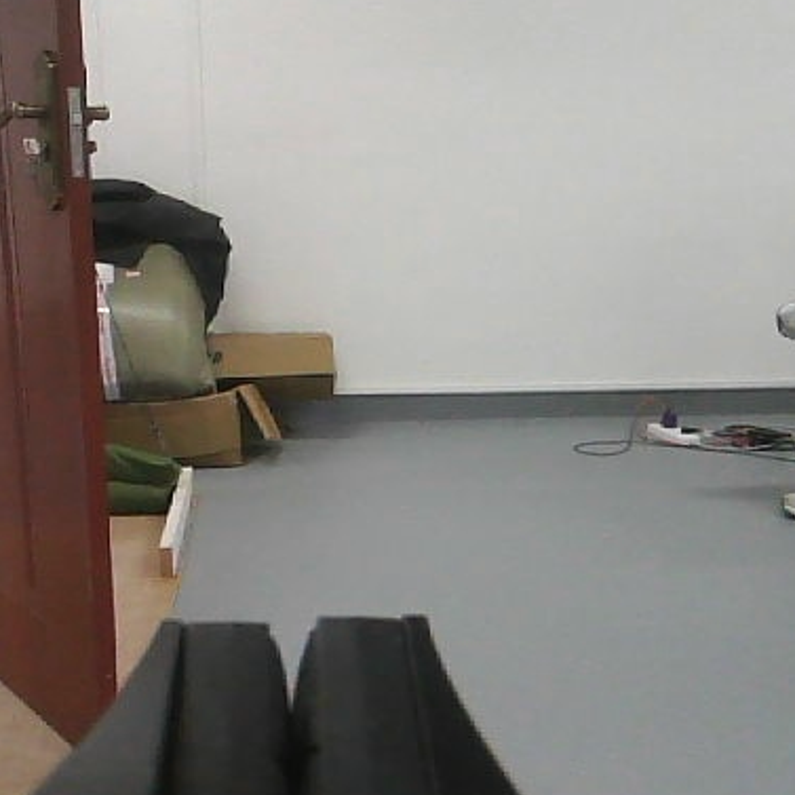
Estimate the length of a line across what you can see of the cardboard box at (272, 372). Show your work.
Real size ~ 24.3 cm
Endpoints: (272, 334), (272, 403)
Apparent size = 403 - 334 = 69 px
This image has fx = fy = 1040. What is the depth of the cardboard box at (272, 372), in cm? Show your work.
Depth = focal length * real size / apparent size = 1040 * 24.3 / 69 = 366.3 cm
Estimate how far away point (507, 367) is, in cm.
389.4
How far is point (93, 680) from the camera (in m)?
1.68
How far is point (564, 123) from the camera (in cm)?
364.2
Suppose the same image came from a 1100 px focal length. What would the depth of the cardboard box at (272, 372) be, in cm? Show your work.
Depth = focal length * real size / apparent size = 1100 * 24.3 / 69 = 387.4 cm
